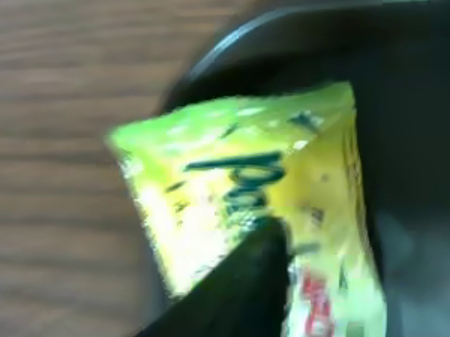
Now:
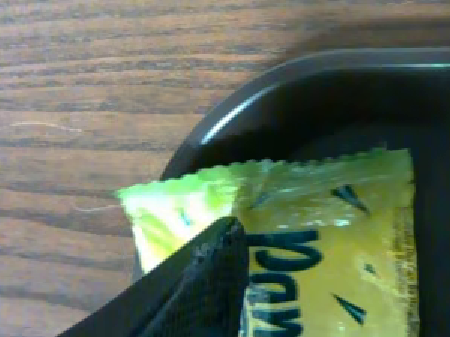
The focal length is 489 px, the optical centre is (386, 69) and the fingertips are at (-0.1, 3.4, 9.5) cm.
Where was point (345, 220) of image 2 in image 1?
[301, 142]
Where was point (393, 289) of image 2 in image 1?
[345, 193]
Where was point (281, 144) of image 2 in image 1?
[249, 79]
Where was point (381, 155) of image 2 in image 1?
[329, 86]
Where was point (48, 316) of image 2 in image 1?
[68, 238]
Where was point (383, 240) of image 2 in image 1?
[335, 155]
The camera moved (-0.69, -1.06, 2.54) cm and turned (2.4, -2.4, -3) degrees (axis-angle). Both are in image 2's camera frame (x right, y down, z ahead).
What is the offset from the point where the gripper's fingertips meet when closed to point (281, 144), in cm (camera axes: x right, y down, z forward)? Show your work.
Match in image 1: (249, 79)
Lens distortion: small
Corrected for the turn = (249, 79) rotated by (-2.4, 2.4, 3) degrees = (270, 93)
Parallax in y = 93 - 144 = -51 px
Pixels from centre = 93 - 69 = 24 px
Depth = (focal length × move down - pixels from centre × move ahead) / parallax = (489 × (-1.06) - 24 × 2.54) / (-51) = (-518.34 - 60.96) / (-51) = -579.3 / (-51) = 11.4 cm
Right of the camera = (x - centre x) × depth / focal length = (281 - 386) × 11.4 / 489 = -2.4 cm
Down from the camera = (y - centre y) × depth / focal length = (144 - 69) × 11.4 / 489 = 1.7 cm
Offset = (right, down, depth) - fingertips = (-2.4, 1.7, 11.4) - (-0.1, 3.4, 9.5) = (-2.3, -1.7, 1.9) cm
Is that point where the fingertips would close? no
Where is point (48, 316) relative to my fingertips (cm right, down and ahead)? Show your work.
Match in image 1: (68, 238)
Lens distortion: small
Corrected for the turn = (68, 238) rotated by (-2.4, 2.4, 3) degrees = (83, 240)
Parallax in y = 240 - 316 = -76 px
Pixels from centre = 240 - 69 = 171 px
Depth = (focal length × move down - pixels from centre × move ahead) / parallax = (489 × (-1.06) - 171 × 2.54) / (-76) = (-518.34 - 434.34) / (-76) = -952.68 / (-76) = 12.5 cm
Right of the camera ≈ -8.8 cm
Down from the camera ≈ 6.4 cm
Offset = (right, down, depth) - fingertips = (-8.8, 6.4, 12.5) - (-0.1, 3.4, 9.5) = (-8.7, 3.0, 3.0) cm
Is that point where the fingertips would close? no
